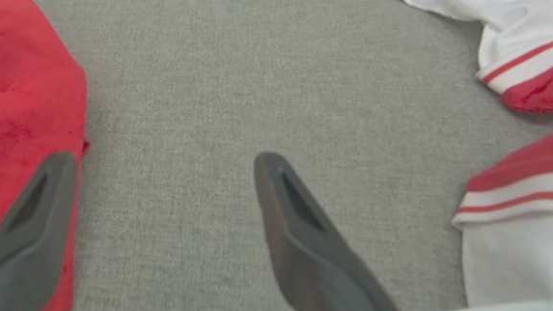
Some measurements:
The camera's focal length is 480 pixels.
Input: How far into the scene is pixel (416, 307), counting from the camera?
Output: 19.5 centimeters
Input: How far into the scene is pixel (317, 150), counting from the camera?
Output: 23.8 centimeters
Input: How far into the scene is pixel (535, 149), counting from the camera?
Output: 20.5 centimeters
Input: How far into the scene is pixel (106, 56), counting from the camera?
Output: 27.1 centimeters
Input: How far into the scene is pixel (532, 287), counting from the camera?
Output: 16.4 centimeters
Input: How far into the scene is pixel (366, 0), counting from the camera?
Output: 32.9 centimeters
